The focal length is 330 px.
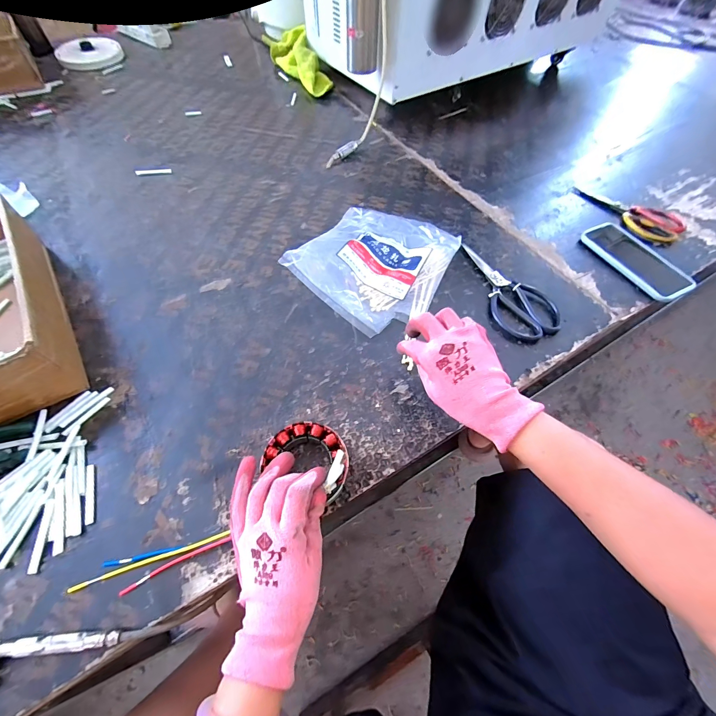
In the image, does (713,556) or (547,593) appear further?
(547,593)

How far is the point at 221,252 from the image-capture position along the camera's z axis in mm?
533

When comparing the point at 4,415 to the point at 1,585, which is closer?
the point at 1,585

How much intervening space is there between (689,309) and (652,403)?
0.460m

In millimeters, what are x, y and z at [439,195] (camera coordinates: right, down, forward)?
(157, -312, 630)

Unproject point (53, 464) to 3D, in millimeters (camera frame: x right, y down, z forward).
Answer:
(-312, 109, 338)

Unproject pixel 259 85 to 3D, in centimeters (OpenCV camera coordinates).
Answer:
(-25.4, -70.5, 85.1)

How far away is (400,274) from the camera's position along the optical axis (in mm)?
487

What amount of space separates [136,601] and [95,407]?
0.210m

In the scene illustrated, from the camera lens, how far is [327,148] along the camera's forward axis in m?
0.710

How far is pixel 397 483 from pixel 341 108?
901 mm

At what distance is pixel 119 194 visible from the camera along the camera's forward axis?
598 millimetres

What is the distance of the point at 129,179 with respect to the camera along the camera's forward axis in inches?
24.59

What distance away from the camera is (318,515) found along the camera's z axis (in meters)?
0.296

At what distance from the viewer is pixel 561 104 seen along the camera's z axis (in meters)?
0.887

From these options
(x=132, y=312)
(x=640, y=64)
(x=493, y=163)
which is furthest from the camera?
(x=640, y=64)

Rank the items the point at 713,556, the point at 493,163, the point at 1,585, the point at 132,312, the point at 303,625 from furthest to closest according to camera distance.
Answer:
1. the point at 493,163
2. the point at 132,312
3. the point at 1,585
4. the point at 303,625
5. the point at 713,556

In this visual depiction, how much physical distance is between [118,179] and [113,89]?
1.308 feet

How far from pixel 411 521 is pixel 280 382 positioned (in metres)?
0.645

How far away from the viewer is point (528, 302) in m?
0.483

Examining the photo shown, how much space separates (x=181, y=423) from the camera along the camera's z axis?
0.381m

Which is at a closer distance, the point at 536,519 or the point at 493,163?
the point at 536,519

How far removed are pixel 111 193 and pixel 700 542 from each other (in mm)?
884
